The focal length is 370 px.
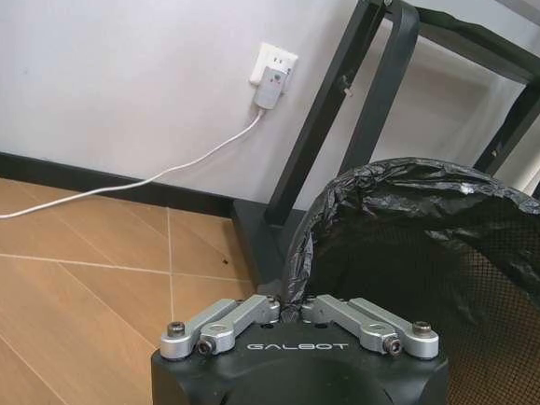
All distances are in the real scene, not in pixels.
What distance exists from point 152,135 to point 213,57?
0.214 meters

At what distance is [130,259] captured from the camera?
0.712 metres

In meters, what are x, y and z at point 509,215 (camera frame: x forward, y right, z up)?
(0.221, 0.145, -0.008)

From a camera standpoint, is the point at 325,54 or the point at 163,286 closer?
the point at 163,286

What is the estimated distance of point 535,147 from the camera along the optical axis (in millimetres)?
938

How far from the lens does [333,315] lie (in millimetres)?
167

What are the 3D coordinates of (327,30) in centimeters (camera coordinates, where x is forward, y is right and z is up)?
(77.4, 12.2, 36.2)

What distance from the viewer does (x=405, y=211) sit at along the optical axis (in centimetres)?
22.9

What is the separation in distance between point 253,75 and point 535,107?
2.230 ft

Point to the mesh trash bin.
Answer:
(508, 324)

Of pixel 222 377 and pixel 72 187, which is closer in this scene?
pixel 222 377

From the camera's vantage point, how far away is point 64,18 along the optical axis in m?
0.650

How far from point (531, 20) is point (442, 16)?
0.527 meters

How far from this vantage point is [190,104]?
31.04 inches

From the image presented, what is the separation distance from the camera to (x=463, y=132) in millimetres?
1013

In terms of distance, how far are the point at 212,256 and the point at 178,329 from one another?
68.5cm

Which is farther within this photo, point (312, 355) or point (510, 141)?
point (510, 141)

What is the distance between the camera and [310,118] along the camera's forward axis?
29.33 inches
